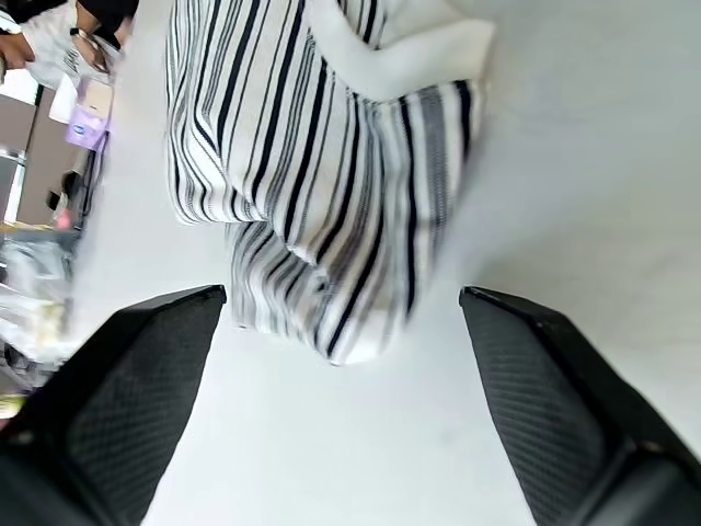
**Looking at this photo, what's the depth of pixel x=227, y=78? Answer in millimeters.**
The depth is 163 millimeters.

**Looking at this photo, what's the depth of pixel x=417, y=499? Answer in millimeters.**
The depth is 96 millimeters.

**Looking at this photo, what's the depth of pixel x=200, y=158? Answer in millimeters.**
The depth is 173 millimeters.

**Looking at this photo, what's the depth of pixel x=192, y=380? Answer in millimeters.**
The depth is 84 millimeters.

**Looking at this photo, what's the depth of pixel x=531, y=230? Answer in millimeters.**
The depth is 91 millimeters.

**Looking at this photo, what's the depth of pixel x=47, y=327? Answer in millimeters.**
The depth is 718 millimeters.

